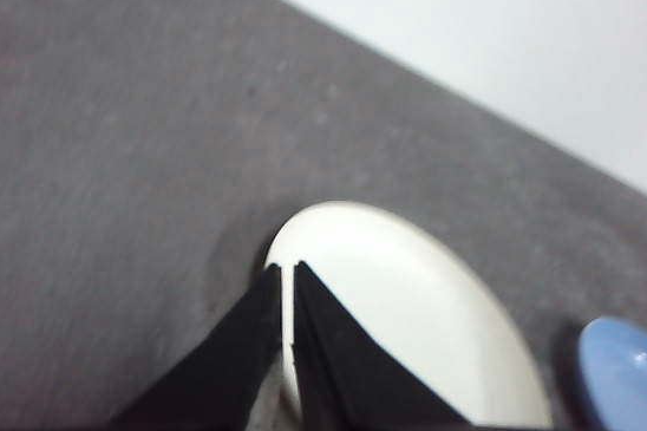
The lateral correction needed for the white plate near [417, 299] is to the right.
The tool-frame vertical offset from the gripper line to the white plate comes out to 6.6 in down.
